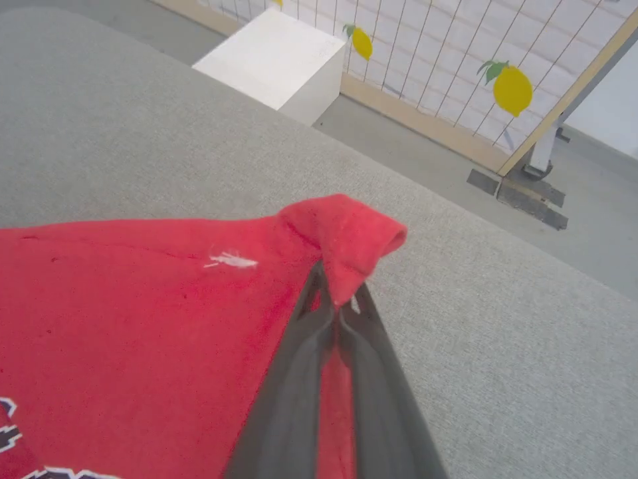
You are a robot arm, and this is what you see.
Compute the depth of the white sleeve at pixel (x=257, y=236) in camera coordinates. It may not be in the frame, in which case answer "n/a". n/a
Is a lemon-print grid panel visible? Yep
